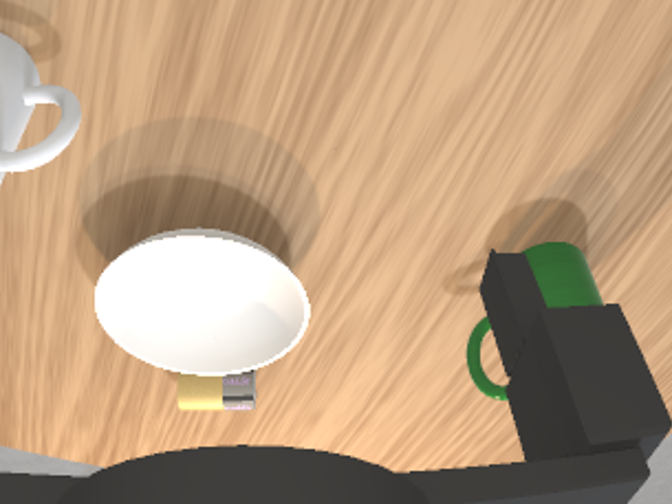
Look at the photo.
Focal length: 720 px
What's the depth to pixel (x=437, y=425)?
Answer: 66.4 cm
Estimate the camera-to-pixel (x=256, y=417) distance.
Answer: 63.4 cm
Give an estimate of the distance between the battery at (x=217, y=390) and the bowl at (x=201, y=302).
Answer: 8.5 cm
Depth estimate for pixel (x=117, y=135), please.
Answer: 40.8 cm
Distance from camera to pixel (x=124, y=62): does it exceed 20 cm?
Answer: yes
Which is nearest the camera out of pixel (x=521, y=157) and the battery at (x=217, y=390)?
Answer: pixel (x=521, y=157)
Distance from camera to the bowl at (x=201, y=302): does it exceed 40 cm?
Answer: yes
